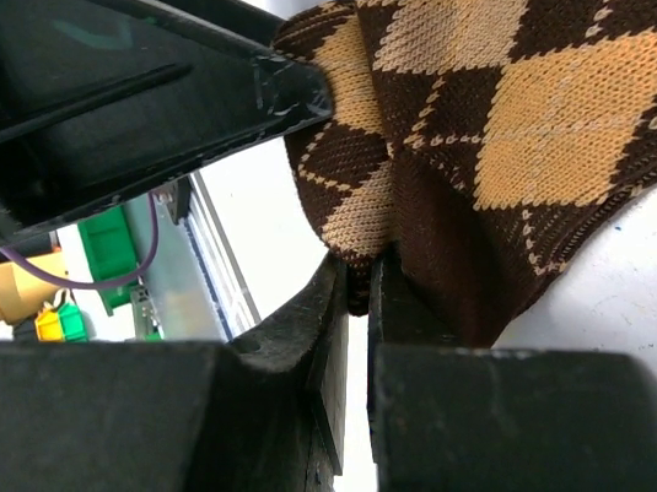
1. How far is the brown-and-tan argyle sock at pixel [548, 55] displaced sideways from the gripper fingers in centimeters? Return JSON. Count left as positive.
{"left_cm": -3.8}
